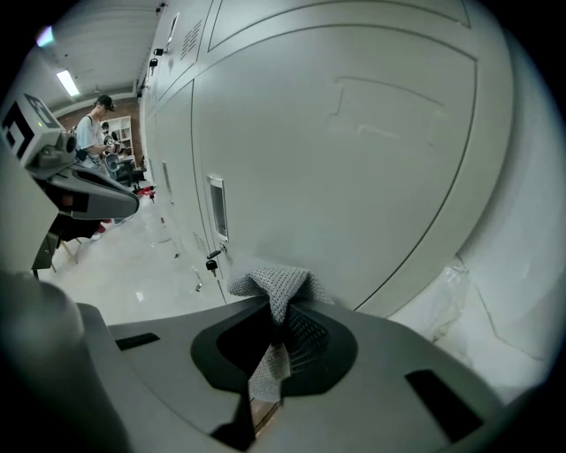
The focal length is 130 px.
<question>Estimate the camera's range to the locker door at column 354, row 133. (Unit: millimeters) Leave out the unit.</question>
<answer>68</answer>
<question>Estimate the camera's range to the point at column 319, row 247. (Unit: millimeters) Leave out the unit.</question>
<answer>122</answer>
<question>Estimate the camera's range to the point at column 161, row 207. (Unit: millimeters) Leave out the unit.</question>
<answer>527</answer>
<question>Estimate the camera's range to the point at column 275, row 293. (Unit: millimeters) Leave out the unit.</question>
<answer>87</answer>
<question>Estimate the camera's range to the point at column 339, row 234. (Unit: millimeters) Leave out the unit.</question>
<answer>106</answer>
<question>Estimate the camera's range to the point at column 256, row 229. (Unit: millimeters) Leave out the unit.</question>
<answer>162</answer>
